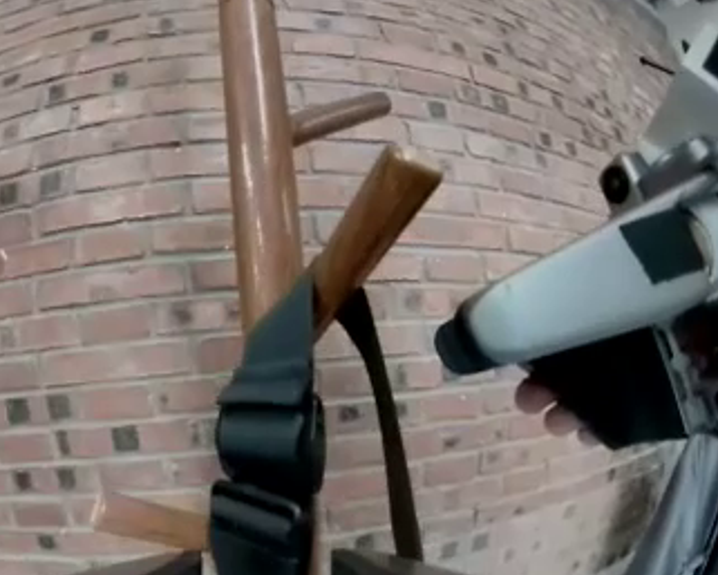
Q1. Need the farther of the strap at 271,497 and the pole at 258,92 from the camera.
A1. pole

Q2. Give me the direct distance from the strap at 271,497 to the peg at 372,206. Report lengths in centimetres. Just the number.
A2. 10.1

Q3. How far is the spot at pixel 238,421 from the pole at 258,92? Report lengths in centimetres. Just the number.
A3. 15.8

